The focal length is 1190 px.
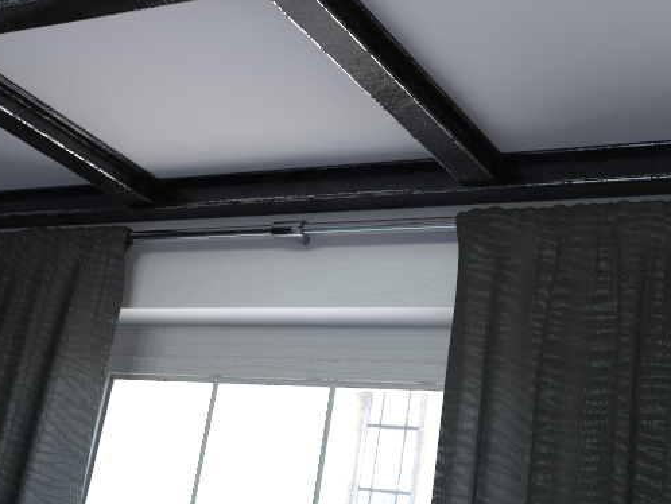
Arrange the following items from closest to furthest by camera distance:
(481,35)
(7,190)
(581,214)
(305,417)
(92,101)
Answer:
(481,35) → (581,214) → (92,101) → (305,417) → (7,190)

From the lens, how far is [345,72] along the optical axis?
2.05m

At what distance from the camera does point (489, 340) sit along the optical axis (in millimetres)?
2277

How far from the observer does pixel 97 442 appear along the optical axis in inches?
116

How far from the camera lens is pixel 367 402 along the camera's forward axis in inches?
104

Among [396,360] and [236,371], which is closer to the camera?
[396,360]

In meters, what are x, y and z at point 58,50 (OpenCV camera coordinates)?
(-0.54, -0.39, 2.29)

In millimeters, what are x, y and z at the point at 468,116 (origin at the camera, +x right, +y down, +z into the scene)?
(256, -260, 2291)

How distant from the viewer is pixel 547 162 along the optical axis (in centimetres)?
240

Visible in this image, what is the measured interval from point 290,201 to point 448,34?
2.52 ft

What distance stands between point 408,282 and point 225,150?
1.65 ft

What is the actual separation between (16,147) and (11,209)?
1.18 feet

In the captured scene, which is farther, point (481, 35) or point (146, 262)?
point (146, 262)

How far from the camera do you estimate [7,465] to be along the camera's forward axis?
272 cm

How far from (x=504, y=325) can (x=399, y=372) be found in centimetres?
41

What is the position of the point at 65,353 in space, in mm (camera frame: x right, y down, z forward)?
(-620, 231, 2772)

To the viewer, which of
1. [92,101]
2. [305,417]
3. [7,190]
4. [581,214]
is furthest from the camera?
[7,190]

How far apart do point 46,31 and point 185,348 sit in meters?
0.98

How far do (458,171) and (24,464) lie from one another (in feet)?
3.93

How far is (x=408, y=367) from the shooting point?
2593mm

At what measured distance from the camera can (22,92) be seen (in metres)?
2.49

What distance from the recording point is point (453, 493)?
2.22 meters
